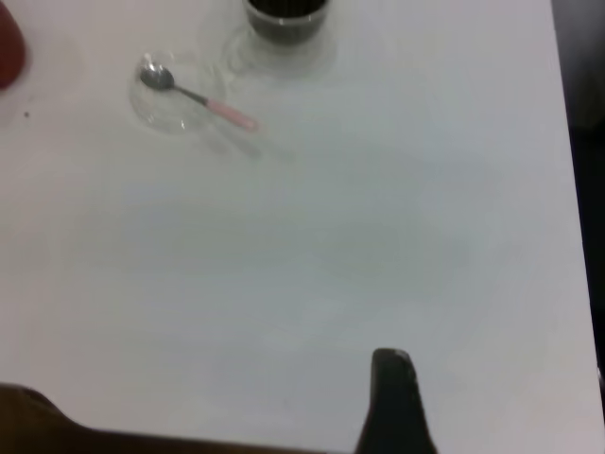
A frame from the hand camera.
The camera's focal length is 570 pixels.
> Camera distance of pixel 23,429? A rough figure will do. Spell it out.
Forty-two centimetres
> I want to know how far pixel 58,249 is from the camera. A rough figure will do. Spell it out.
Forty-seven centimetres
> How far does pixel 193,427 sit from pixel 13,304? A rough figure will do. Spell it out.
Seventeen centimetres
> Given pixel 535,401 and pixel 297,123, return the one farther from the camera.
Pixel 297,123
> From this vantage point, how far off is pixel 13,304? A rough figure will do. Spell it out.
Forty-five centimetres
